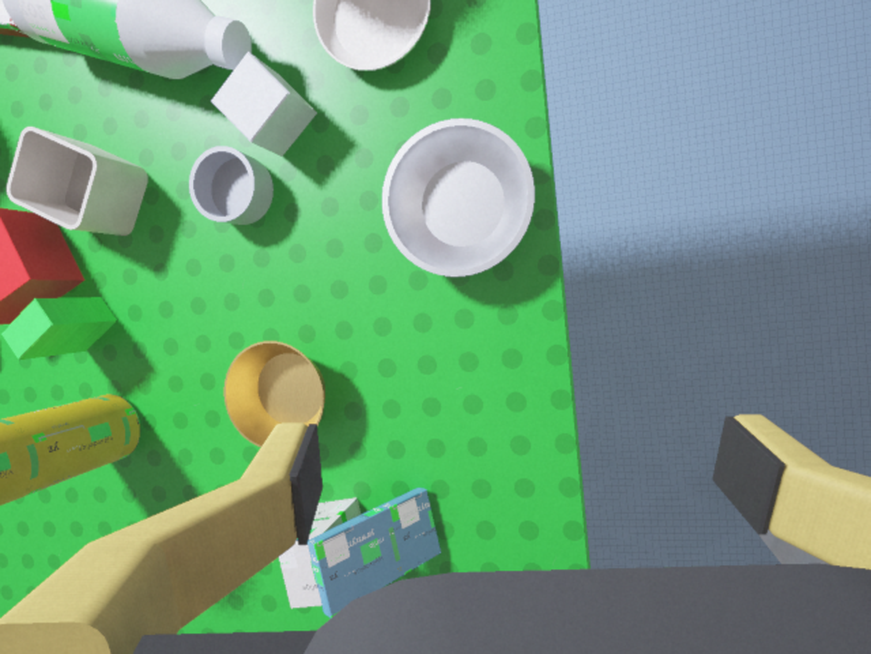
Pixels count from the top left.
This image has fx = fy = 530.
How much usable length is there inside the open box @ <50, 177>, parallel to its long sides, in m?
0.064
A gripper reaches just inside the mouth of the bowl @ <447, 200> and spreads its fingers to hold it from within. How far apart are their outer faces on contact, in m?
0.087
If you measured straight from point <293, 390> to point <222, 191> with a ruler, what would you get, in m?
0.154
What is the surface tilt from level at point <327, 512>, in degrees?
90
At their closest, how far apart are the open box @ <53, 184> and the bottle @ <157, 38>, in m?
0.060
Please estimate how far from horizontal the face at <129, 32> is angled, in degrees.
29
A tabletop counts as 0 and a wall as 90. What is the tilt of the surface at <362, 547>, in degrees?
52
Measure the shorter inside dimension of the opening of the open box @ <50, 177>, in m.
0.050
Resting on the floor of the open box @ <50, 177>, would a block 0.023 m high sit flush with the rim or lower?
yes
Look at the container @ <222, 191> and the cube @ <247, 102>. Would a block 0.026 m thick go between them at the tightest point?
no
